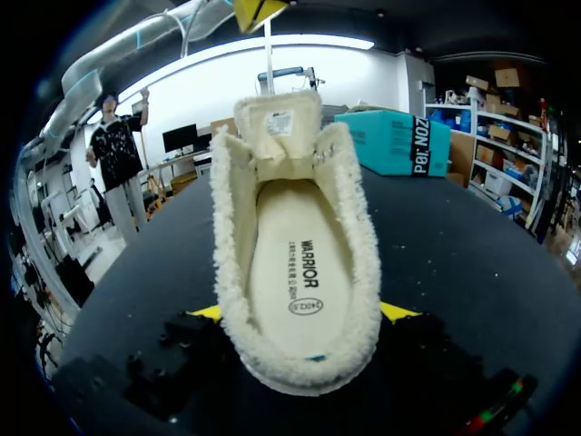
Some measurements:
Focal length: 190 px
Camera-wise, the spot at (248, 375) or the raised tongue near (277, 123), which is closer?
the spot at (248, 375)
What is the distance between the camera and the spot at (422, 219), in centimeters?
21.1 cm
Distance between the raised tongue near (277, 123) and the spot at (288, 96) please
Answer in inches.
1.1 in
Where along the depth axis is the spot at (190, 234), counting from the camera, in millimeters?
210 mm
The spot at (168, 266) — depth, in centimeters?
15.8 cm
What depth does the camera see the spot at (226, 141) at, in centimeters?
10.1 cm
